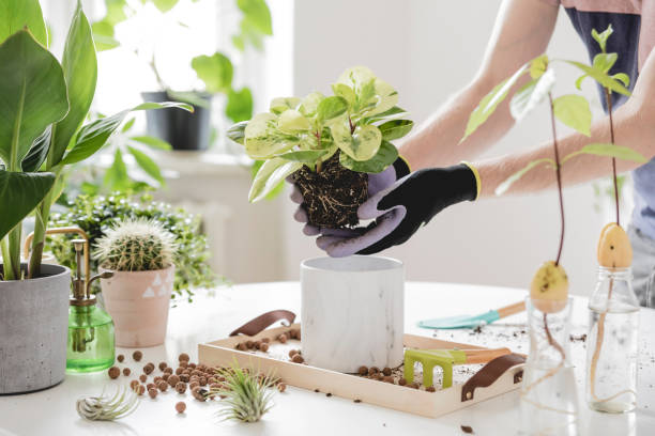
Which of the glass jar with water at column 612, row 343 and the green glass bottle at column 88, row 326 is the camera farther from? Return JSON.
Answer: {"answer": "green glass bottle"}
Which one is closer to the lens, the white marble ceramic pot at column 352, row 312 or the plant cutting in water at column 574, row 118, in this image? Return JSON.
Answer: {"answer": "plant cutting in water"}
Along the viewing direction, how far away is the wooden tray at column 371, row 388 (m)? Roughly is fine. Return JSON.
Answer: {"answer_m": 1.3}
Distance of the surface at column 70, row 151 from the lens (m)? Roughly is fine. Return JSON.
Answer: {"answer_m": 1.4}
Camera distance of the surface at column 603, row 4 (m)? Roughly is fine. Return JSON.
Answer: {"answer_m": 1.9}
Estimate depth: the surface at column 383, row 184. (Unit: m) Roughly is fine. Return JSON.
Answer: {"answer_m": 1.5}
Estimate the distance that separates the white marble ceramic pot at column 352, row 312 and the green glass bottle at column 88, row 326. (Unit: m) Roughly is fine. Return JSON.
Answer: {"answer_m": 0.3}
